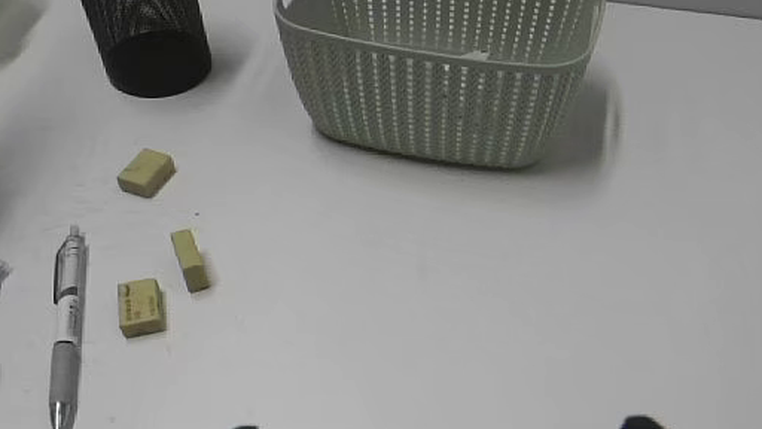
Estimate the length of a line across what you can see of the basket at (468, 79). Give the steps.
Actual size ≈ 18.4 cm
Edge pixels: (293, 81), (579, 81)
Size in pixels = 579 - 293 = 286 px
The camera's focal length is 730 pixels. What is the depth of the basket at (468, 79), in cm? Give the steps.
Depth = focal length · actual size / size in pixels = 730 · 18.4 / 286 = 47.0 cm
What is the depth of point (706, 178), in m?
0.513
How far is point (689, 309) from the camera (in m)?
0.439
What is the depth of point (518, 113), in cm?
45.9
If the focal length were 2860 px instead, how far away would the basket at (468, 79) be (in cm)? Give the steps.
Depth = focal length · actual size / size in pixels = 2860 · 18.4 / 286 = 184.0 cm
